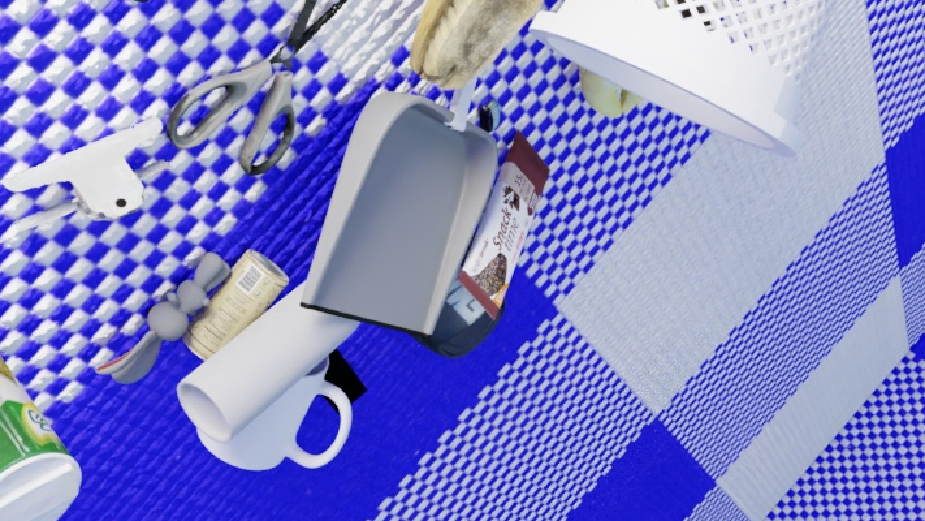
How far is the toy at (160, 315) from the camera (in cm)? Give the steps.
Edge pixels: (225, 261), (112, 379)
Physical size ≈ 11.3 cm
Size in pixels = √((225 - 112)² + (379 - 261)²) = 163 px
Focal length ≈ 1190 px
Distance = focal length × physical size / size in pixels = 1190 × 11.3 / 163 = 82.5 cm
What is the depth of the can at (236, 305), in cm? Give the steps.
Edge pixels: (272, 261), (198, 357)
Physical size ≈ 8.8 cm
Size in pixels = √((272 - 198)² + (357 - 261)²) = 121 px
Distance = focal length × physical size / size in pixels = 1190 × 8.8 / 121 = 86.5 cm
